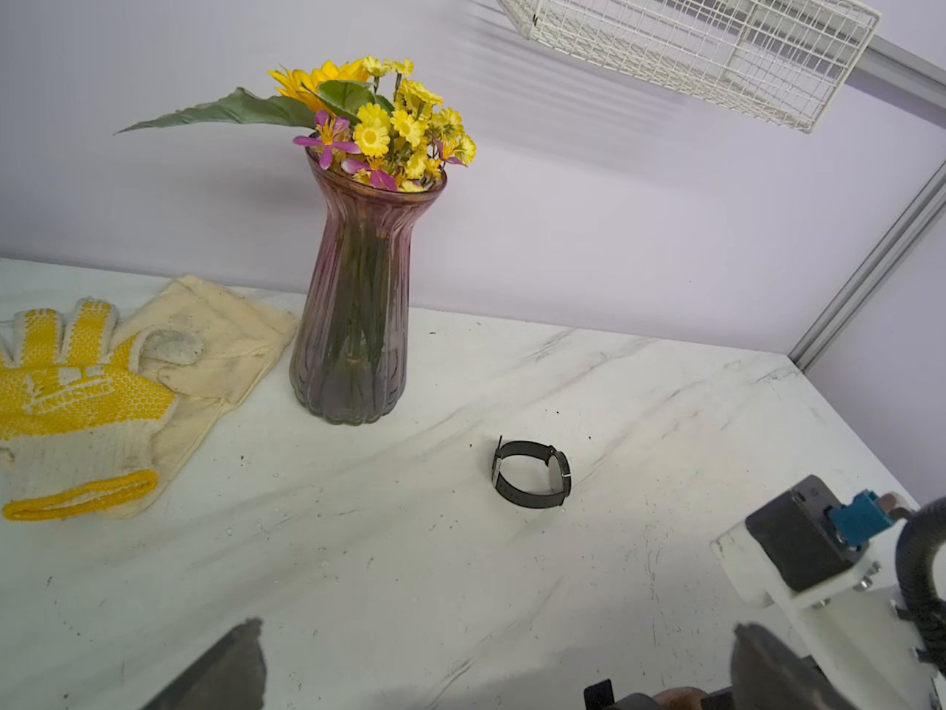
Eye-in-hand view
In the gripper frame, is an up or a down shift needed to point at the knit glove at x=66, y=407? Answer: down
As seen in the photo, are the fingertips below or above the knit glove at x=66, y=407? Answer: below
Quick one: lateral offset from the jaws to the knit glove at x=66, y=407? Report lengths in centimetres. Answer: left by 31.0 centimetres
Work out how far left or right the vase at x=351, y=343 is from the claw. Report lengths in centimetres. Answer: left by 12.5 centimetres
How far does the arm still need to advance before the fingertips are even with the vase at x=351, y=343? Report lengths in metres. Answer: 0.310 metres
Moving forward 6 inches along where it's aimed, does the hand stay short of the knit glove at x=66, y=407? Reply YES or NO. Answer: YES
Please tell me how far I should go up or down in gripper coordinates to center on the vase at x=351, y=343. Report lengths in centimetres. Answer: down by 7.6 centimetres
